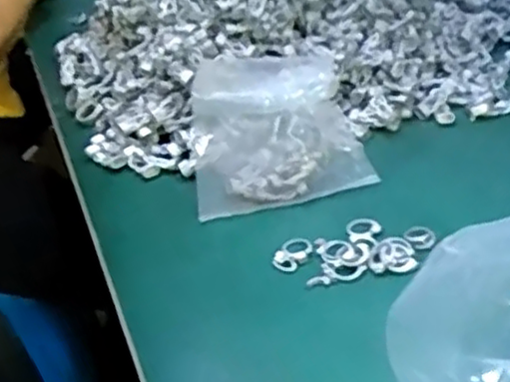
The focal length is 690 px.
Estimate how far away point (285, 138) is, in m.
0.535
